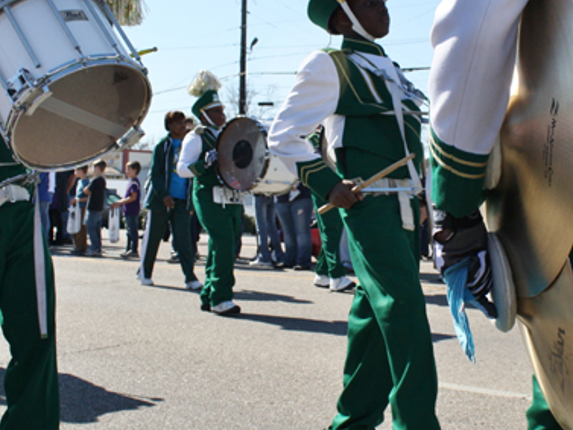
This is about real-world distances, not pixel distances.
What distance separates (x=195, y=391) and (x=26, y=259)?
208 centimetres

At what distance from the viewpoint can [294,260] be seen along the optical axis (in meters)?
15.9

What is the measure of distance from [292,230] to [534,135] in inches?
552

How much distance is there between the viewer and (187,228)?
11869 millimetres

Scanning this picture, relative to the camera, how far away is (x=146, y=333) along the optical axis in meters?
7.78

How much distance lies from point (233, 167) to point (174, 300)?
1602 millimetres

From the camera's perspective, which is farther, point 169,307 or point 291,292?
point 291,292

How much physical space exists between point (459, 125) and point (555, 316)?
0.42 m

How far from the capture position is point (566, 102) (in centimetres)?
160

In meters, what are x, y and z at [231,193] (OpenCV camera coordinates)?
(-0.60, -0.24, 10.26)

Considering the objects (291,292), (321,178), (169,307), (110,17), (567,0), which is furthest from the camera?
(291,292)

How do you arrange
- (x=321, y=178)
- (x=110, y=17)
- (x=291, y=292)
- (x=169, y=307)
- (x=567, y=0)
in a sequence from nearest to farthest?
1. (x=567, y=0)
2. (x=110, y=17)
3. (x=321, y=178)
4. (x=169, y=307)
5. (x=291, y=292)

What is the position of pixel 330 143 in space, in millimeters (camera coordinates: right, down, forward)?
(212, -341, 4354)

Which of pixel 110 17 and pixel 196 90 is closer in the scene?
pixel 110 17

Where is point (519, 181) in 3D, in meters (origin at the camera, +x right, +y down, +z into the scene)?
(0.47, -0.07, 1.81)

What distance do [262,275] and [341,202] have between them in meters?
10.0

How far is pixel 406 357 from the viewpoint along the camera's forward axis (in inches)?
143

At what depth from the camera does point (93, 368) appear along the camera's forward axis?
6.23m

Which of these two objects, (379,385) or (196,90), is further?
(196,90)

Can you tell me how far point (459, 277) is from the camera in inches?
77.4

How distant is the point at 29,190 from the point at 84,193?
15304 millimetres

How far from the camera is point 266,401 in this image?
5.17 meters

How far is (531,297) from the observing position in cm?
178
